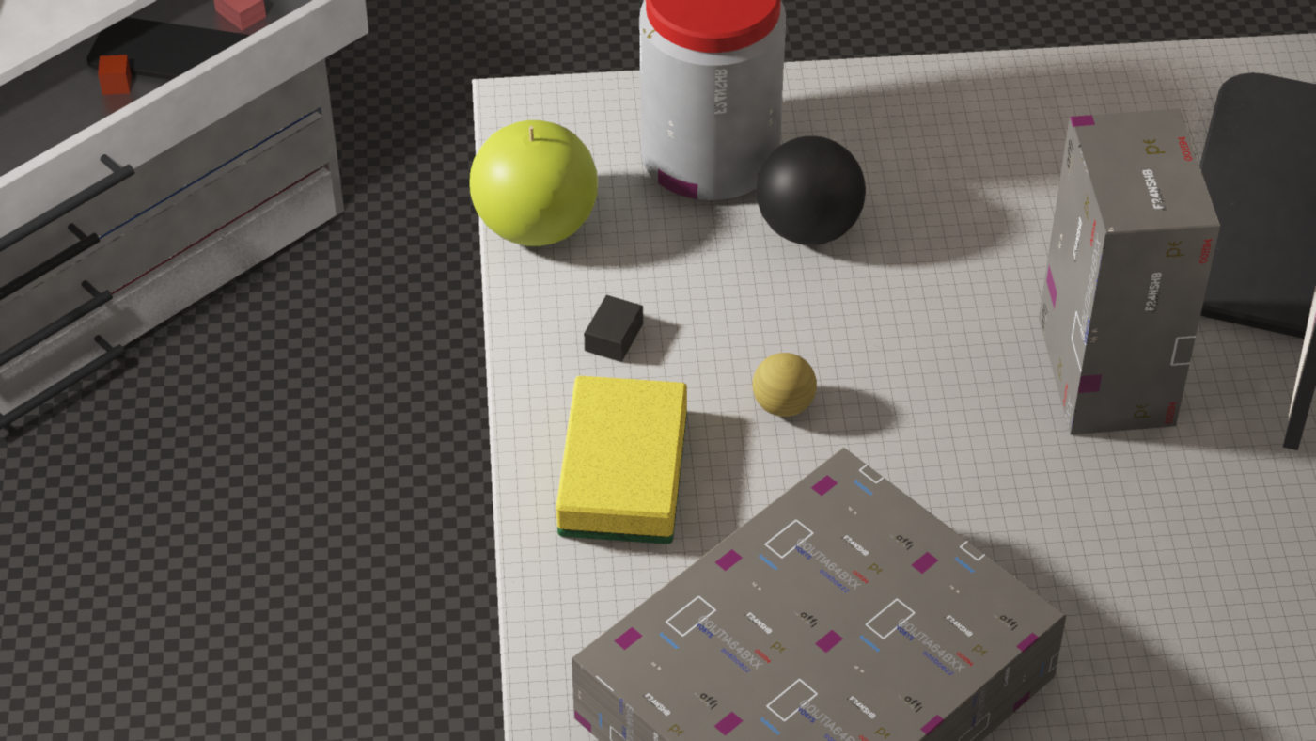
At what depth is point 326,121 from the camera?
9.355ft

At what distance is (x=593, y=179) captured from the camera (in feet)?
5.295

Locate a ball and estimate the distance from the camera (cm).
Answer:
(810, 190), 159.2 cm

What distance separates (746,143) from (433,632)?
1.059 metres

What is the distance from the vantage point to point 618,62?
3122 millimetres

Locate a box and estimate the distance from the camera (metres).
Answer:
[824, 630], 1.377 metres

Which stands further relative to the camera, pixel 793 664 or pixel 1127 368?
pixel 1127 368

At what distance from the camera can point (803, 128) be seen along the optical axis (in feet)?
5.612

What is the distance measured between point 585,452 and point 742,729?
224 millimetres

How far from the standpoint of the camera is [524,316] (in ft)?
5.255

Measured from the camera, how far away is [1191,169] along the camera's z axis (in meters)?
1.447

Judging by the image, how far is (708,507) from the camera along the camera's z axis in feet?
4.933

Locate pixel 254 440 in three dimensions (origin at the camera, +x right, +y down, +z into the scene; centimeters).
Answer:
(-41.5, 7.2, 273.7)

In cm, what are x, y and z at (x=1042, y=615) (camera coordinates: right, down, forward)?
(20.0, 12.7, 138.3)

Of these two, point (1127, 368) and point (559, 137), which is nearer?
point (1127, 368)

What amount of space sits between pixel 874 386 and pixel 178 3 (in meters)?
1.317

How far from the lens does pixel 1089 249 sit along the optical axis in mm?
1453

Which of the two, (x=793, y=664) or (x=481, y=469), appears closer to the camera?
(x=793, y=664)

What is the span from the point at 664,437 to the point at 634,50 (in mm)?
1685
